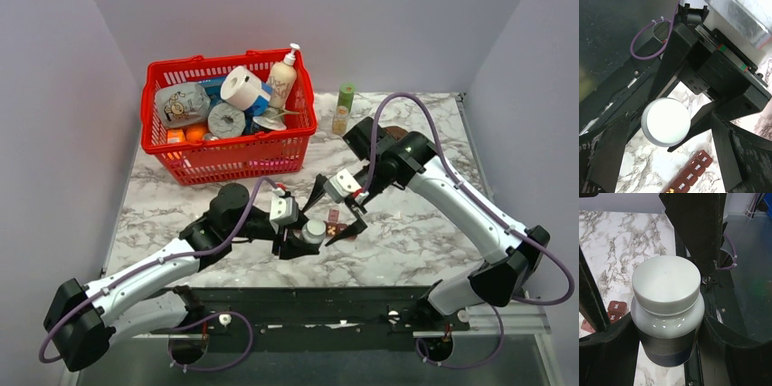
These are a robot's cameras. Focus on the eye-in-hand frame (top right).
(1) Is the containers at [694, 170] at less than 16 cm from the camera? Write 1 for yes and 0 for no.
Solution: 0
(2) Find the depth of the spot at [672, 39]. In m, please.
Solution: 0.129 m
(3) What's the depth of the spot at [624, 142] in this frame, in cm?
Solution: 13.7 cm
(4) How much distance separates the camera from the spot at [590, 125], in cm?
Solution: 38.8 cm
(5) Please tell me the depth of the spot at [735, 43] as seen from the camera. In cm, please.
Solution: 12.7 cm
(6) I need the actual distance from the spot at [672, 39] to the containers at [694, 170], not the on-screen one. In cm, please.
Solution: 34.0 cm
